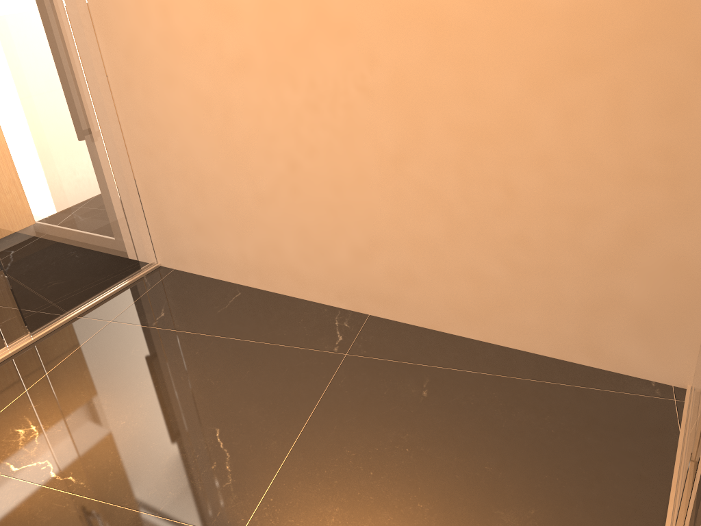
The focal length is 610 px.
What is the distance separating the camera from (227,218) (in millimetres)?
3247

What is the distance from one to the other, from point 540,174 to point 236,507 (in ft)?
5.26

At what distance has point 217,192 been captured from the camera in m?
3.20

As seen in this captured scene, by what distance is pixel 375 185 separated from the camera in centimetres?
267

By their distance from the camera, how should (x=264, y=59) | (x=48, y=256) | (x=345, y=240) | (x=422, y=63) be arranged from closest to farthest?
1. (x=422, y=63)
2. (x=264, y=59)
3. (x=345, y=240)
4. (x=48, y=256)

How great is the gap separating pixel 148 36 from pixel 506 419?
241 cm

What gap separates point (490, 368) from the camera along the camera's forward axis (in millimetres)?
2569

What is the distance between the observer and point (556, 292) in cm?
245

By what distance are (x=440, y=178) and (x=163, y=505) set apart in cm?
160

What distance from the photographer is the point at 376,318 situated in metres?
2.99

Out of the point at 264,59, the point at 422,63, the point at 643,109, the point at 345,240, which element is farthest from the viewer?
the point at 345,240

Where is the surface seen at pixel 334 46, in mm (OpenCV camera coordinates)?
(-65, -878, 2469)

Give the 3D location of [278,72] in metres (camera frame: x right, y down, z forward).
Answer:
(-0.31, -0.83, 2.66)

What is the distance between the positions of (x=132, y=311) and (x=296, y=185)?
1.18 m

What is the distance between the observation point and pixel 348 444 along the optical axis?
7.39ft

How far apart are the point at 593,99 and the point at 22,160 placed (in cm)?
253

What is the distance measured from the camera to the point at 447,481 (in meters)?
2.06

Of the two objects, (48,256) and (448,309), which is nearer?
(448,309)

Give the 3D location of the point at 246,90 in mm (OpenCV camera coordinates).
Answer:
(-478, -793, 2798)

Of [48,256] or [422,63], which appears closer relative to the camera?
[422,63]

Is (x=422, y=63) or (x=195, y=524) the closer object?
(x=195, y=524)

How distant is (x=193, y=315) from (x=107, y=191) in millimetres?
856

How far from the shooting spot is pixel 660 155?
2.03 meters
